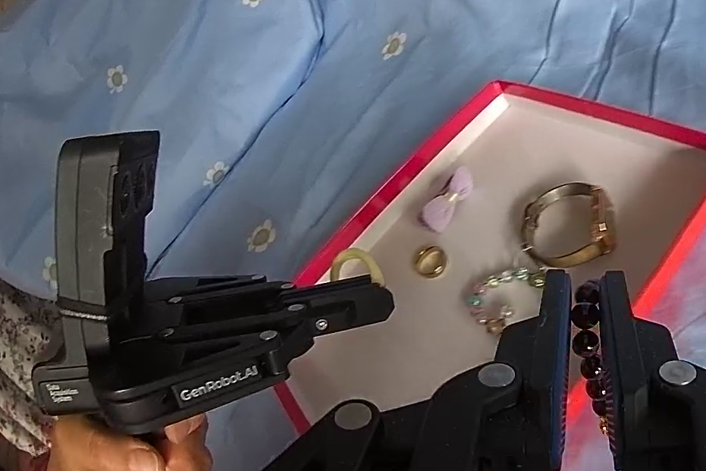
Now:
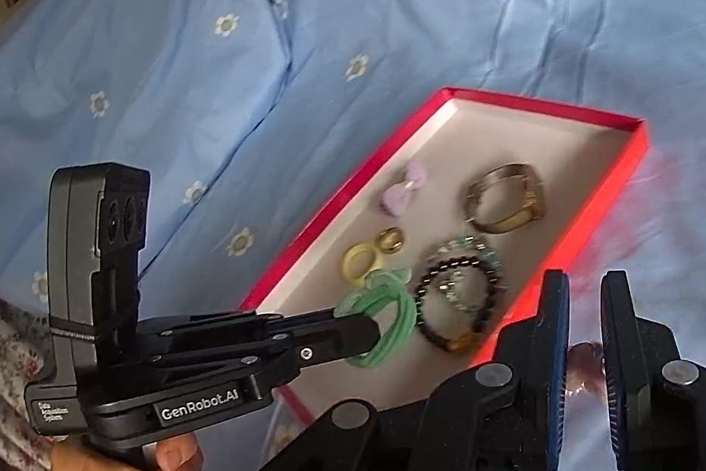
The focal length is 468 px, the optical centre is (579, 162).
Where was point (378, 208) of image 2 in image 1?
[417, 221]
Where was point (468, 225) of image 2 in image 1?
[524, 255]
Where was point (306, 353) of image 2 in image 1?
moved
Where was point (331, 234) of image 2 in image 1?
[361, 247]
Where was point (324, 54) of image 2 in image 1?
[359, 29]
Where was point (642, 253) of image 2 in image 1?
out of view
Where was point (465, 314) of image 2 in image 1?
hidden
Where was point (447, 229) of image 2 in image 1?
[498, 255]
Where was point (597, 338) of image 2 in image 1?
hidden
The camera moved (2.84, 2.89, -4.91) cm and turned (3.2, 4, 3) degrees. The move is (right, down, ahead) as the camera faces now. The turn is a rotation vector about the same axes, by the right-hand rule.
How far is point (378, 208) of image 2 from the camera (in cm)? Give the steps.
In image 1: (417, 221)
Lens distortion: too large to triangulate
Depth ≈ 36.4 cm
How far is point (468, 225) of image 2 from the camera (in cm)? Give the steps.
In image 1: (524, 255)
Lens distortion: small
With the camera's turn undone = (524, 255) rotated by (-3.2, -4, -3) degrees = (495, 287)
Shift in y = 287 - 225 = 62 px
Pixels from centre = 287 - 162 = 125 px
Depth = (focal length × move down - pixels from centre × move ahead) / shift = (468 × 2.89 - 125 × (-4.91)) / 62 = (1352.52 - (-613.75)) / 62 = 1966.27 / 62 = 31.7 cm
